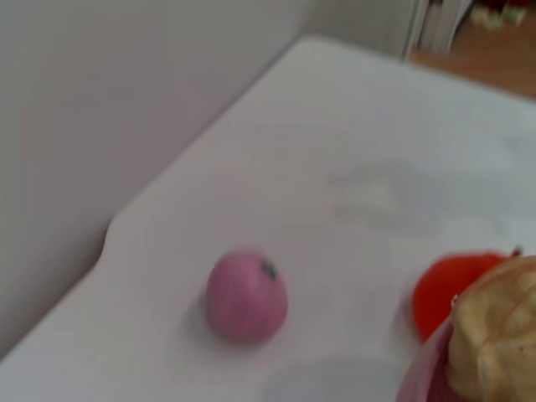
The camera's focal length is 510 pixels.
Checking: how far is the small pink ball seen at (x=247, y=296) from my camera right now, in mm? ~354 millimetres
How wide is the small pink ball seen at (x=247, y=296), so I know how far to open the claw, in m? ~0.061 metres
